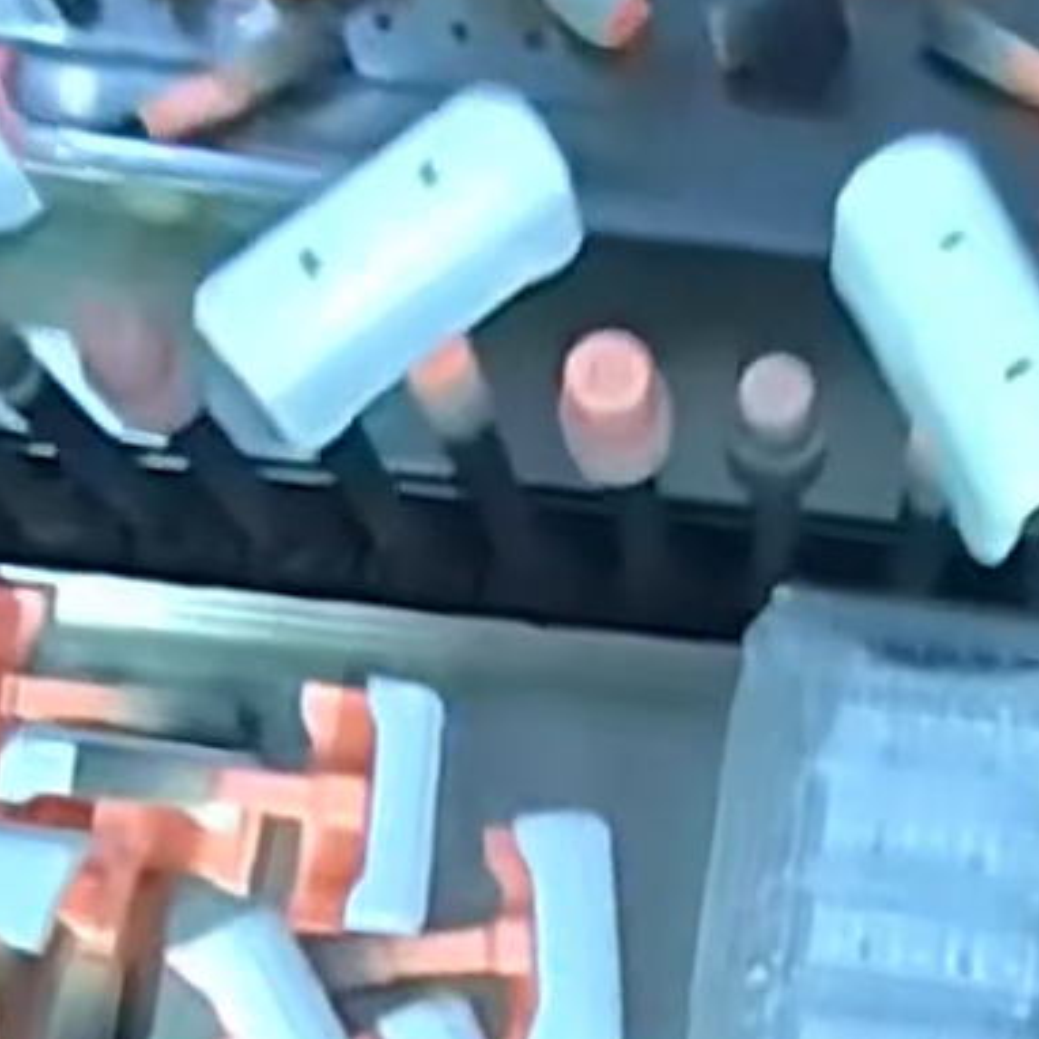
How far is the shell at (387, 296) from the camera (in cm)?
40.4
